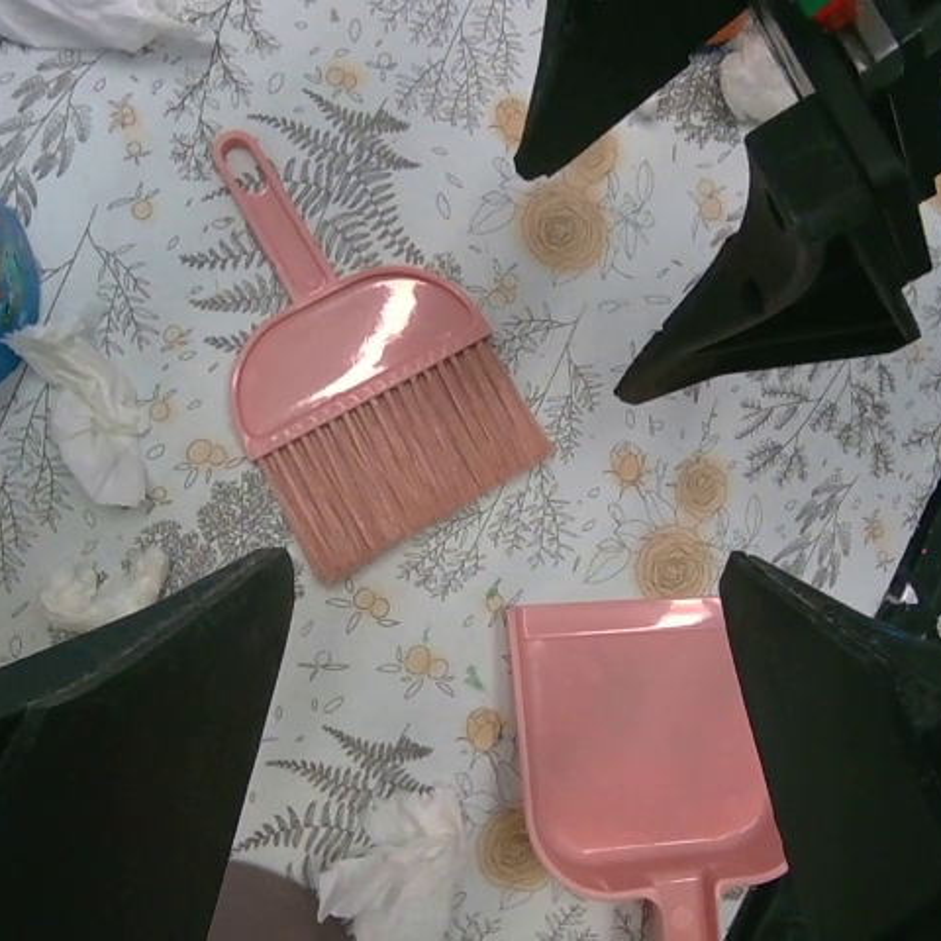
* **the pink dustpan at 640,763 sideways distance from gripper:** Right: 6 centimetres.
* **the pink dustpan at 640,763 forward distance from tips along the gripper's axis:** 5 centimetres.
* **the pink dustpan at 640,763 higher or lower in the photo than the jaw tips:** Lower.
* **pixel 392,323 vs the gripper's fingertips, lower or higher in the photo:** Higher.
